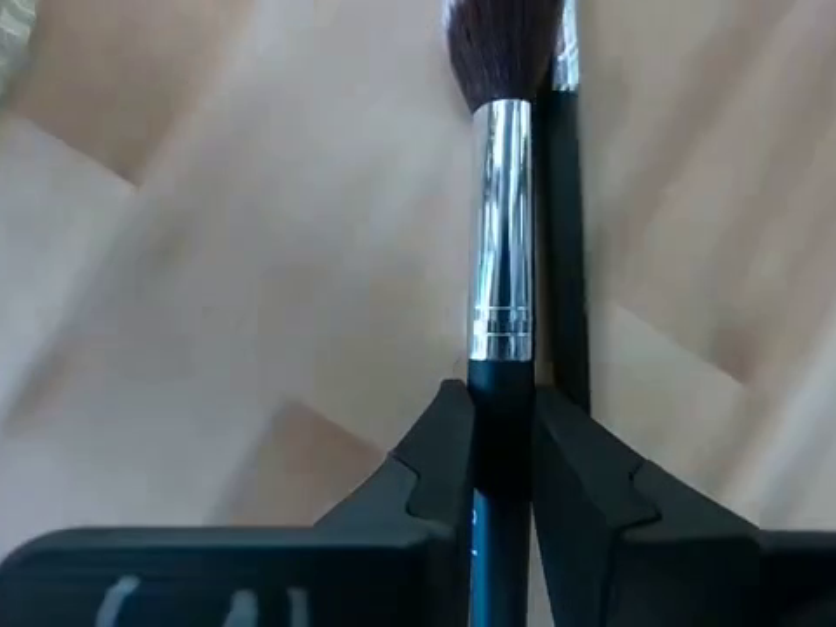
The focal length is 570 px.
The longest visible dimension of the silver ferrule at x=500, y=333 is 1.7 inches.
